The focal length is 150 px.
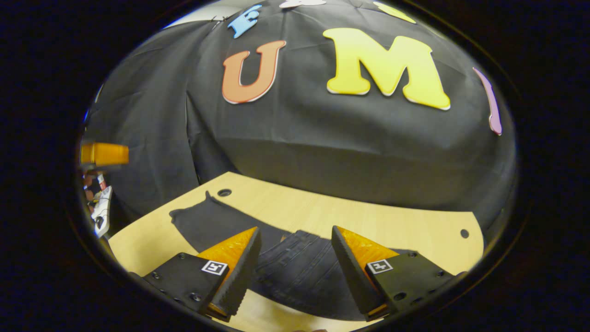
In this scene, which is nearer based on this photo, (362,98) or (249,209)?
(362,98)

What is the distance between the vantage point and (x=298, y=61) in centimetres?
34.8

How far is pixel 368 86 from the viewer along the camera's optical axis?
30.2 cm

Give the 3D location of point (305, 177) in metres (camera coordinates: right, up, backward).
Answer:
(0.031, -0.029, -0.495)

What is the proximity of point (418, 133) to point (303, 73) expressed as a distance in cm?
38.2

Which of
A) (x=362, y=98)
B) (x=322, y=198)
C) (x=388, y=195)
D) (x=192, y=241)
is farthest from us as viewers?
(x=322, y=198)

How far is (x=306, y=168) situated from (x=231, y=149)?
333 mm

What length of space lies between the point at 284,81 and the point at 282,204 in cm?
44.7

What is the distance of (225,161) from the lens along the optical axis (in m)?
0.641

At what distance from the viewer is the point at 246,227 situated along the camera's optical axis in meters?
0.337

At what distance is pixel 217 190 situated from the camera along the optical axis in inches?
20.42

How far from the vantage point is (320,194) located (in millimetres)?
511

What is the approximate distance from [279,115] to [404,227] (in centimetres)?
55.0

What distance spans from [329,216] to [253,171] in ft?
1.180

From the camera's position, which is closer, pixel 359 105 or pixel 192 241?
pixel 192 241

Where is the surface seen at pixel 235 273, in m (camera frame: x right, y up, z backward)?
(-0.036, -0.070, -0.062)

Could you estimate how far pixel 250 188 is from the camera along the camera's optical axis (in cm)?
54.3

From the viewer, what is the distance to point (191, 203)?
41.4cm

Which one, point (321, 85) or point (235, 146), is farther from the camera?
point (235, 146)

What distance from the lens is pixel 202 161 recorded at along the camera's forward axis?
0.725 metres

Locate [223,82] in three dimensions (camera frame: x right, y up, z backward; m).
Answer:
(-0.318, 0.433, -0.486)

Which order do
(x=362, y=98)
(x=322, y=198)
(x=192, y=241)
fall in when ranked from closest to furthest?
(x=192, y=241)
(x=362, y=98)
(x=322, y=198)

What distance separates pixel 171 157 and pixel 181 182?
0.184 m
